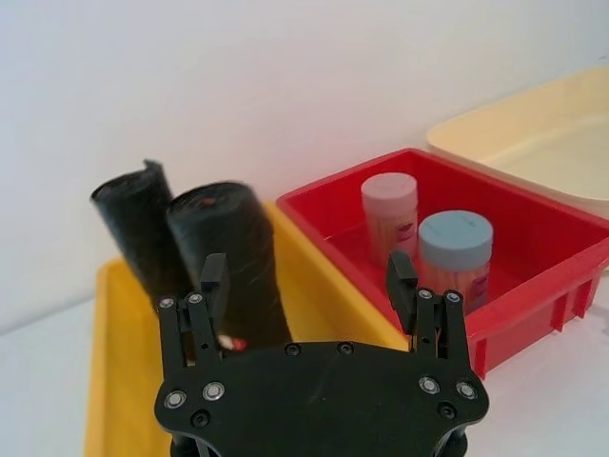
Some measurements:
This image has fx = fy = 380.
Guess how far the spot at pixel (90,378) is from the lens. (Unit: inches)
9.3
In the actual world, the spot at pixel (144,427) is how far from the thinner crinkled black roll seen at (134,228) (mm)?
139
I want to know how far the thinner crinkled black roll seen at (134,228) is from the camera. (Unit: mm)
243
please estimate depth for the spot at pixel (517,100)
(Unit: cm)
49.8
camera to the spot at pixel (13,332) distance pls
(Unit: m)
0.414
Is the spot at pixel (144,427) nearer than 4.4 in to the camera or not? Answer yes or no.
No
